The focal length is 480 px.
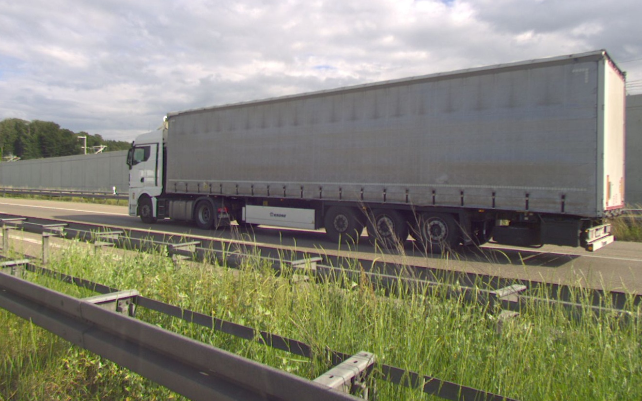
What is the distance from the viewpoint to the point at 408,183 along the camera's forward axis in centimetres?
1131

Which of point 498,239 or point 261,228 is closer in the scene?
point 498,239

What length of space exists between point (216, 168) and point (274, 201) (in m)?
2.25

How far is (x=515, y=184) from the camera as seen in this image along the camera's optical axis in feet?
32.3

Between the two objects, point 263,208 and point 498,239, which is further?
point 263,208

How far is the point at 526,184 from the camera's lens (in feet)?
31.9

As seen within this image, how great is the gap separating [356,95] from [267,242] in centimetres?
447

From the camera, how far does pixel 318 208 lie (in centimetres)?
1362

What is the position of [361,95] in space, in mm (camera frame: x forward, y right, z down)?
(12041, 1008, -2558)

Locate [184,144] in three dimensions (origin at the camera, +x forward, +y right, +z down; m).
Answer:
(16.64, -4.79, -1.92)

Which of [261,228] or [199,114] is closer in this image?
[261,228]

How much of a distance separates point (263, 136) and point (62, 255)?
21.1ft

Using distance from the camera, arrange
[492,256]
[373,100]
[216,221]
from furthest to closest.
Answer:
[216,221]
[373,100]
[492,256]

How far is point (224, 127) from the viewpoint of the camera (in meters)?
15.2

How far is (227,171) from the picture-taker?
594 inches

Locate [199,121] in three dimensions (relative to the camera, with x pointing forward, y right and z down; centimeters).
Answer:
(1640, -422, -266)

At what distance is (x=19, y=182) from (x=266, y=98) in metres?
56.5

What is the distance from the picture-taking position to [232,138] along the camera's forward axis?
15.0 m

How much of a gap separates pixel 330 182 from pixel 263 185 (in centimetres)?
237

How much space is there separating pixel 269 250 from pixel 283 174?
2891 millimetres

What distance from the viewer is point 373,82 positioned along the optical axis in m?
11.8

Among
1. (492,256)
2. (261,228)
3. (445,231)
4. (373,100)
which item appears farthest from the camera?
(261,228)

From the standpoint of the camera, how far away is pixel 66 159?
51507 mm
